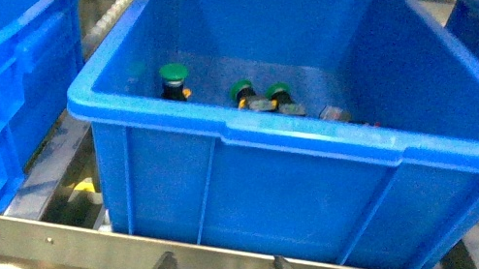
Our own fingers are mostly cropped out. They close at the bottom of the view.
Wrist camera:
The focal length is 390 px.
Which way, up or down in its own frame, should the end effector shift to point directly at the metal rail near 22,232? down
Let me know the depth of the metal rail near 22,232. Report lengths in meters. 0.356 meters
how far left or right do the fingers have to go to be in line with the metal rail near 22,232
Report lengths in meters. 0.160 meters left
